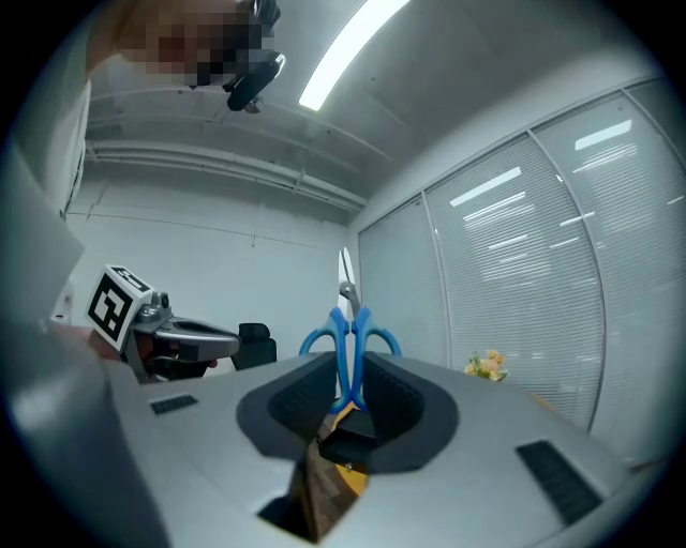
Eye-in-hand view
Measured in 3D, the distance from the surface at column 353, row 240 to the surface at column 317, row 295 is 98.9 cm.
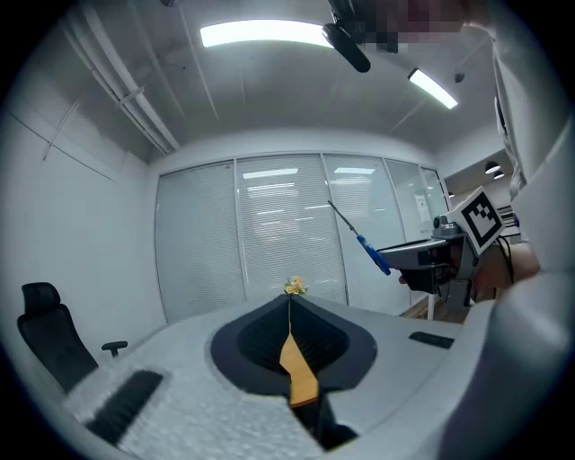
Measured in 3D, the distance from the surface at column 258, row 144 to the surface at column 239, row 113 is 72.6 cm.
